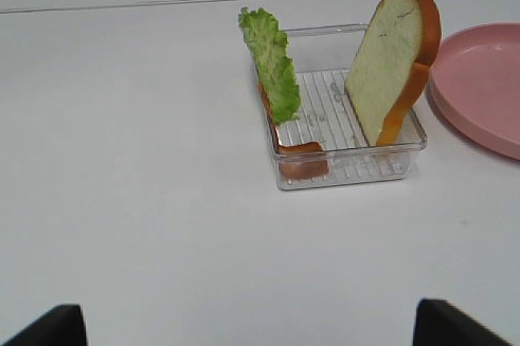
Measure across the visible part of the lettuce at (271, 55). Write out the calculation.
Physical size ≈ 11.0 cm
Edges: (256, 11), (294, 118)
Size in the image = sqrt((294 - 256)^2 + (118 - 11)^2) = 114 px
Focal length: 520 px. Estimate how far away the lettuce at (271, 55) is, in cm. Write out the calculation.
Distance = focal length * physical size / size in the image = 520 * 11.0 / 114 = 50.2 cm
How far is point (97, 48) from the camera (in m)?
0.618
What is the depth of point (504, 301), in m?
0.402
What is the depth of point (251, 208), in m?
0.461
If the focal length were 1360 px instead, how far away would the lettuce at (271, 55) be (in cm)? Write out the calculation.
Distance = focal length * physical size / size in the image = 1360 * 11.0 / 114 = 131.2 cm
